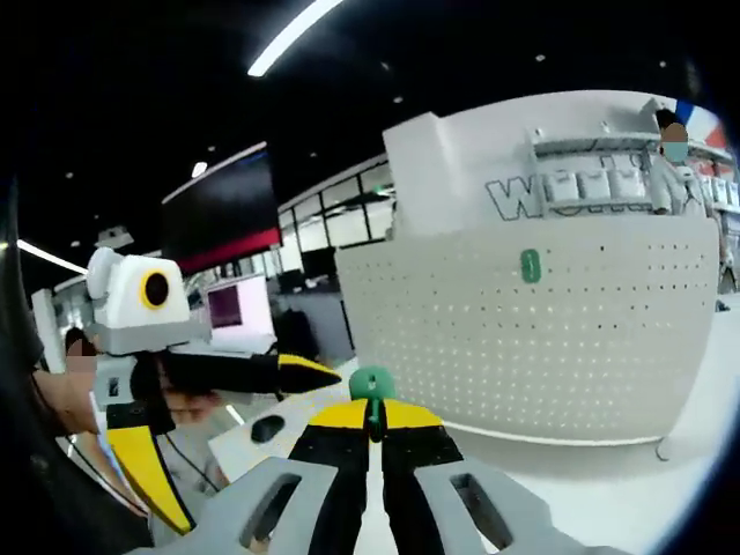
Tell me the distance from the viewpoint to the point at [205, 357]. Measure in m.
It's 0.135 m away.
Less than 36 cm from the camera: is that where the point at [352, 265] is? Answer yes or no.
no
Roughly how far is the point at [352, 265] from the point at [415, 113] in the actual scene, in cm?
Best guess: 275.5 cm.
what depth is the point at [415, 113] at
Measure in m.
I'd say 2.325 m.
